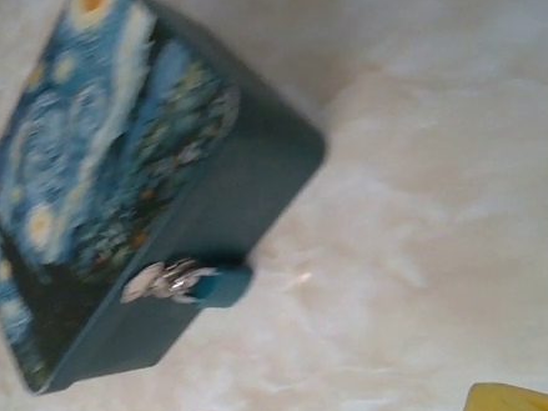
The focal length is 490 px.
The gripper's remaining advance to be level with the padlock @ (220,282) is thirteen centimetres.
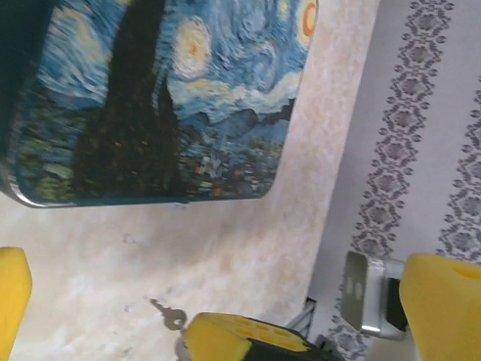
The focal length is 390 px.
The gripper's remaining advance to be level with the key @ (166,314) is fourteen centimetres.
